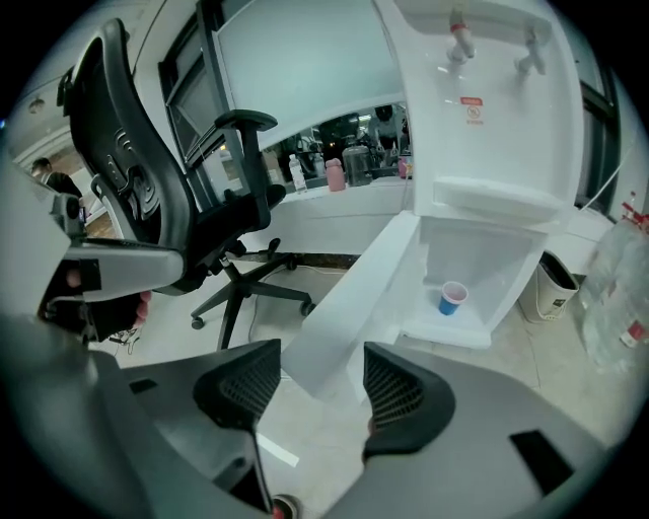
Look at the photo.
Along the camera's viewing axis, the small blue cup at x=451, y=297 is 348 millimeters out.
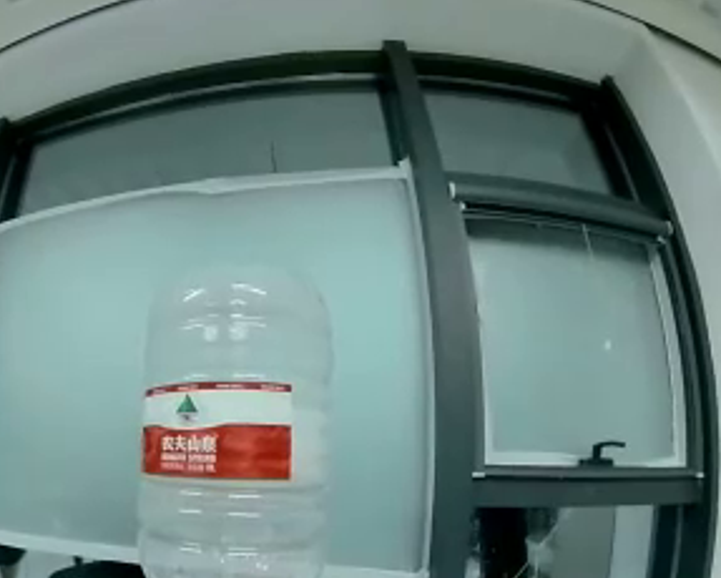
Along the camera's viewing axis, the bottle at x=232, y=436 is 324 millimeters out.
